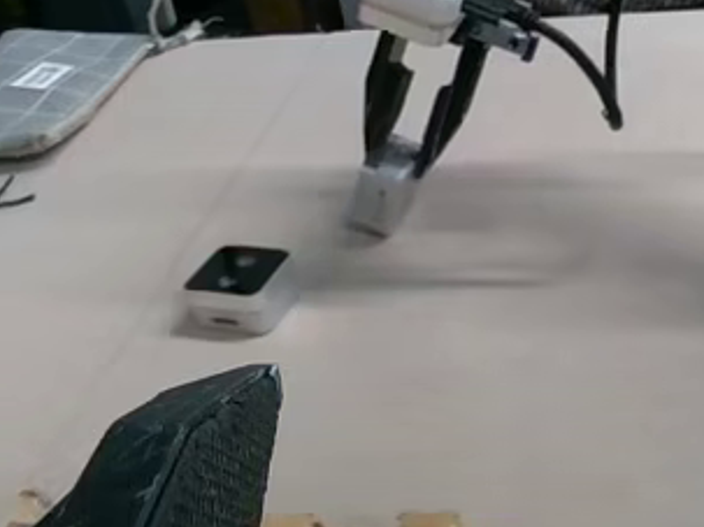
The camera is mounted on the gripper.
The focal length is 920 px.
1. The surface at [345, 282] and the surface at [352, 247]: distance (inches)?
1.2 in
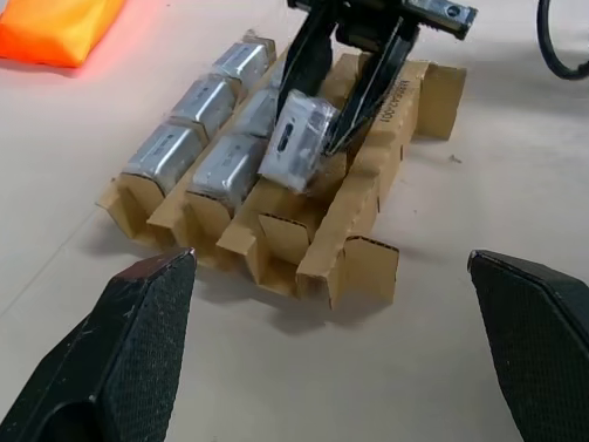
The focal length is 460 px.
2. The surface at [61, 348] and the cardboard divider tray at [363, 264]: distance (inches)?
6.6 in
